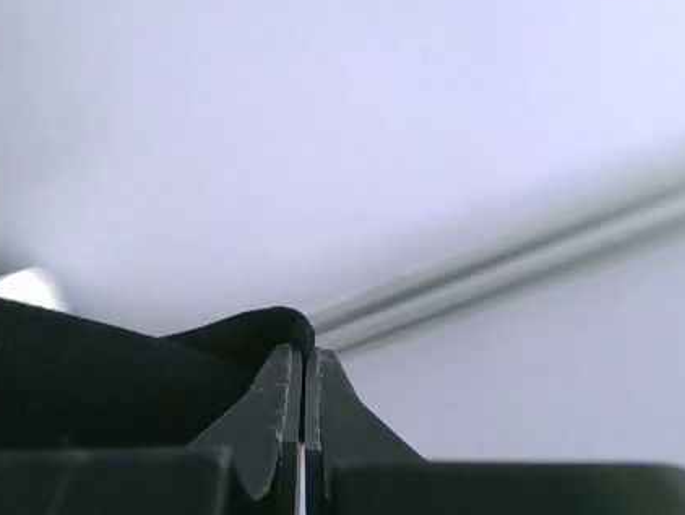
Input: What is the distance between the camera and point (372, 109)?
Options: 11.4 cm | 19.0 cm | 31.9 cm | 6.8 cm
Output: 31.9 cm
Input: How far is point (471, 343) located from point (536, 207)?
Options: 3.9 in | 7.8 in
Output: 3.9 in
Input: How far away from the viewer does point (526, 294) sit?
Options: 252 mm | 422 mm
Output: 422 mm
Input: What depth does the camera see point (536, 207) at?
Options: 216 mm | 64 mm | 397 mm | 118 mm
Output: 397 mm
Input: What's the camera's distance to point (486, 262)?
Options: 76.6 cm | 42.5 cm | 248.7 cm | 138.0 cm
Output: 42.5 cm
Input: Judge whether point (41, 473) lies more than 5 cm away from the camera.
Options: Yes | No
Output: No
